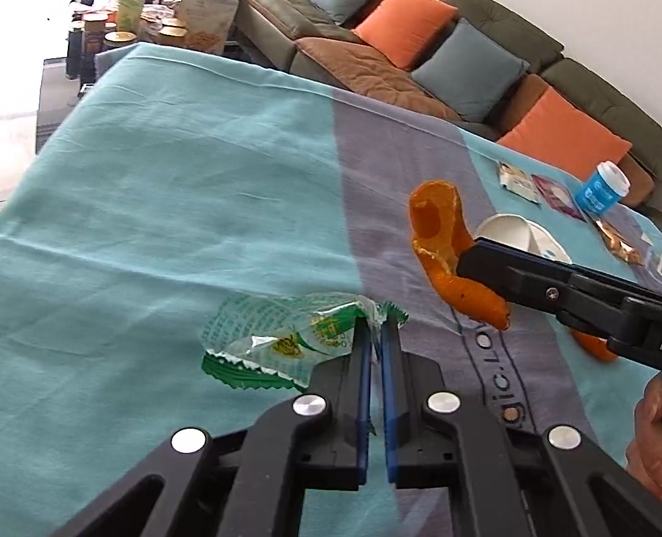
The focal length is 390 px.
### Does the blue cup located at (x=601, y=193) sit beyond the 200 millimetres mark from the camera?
yes

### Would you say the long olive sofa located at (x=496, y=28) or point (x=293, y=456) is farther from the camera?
the long olive sofa located at (x=496, y=28)

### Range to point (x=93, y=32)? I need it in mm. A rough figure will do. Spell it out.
seven hundred fifteen millimetres

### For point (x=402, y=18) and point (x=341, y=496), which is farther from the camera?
point (x=402, y=18)

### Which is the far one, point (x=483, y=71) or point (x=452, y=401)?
point (x=483, y=71)

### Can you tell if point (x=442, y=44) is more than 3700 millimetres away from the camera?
no

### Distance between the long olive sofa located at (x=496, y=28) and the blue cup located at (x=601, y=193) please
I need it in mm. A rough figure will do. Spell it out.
one thousand four hundred fifty-nine millimetres

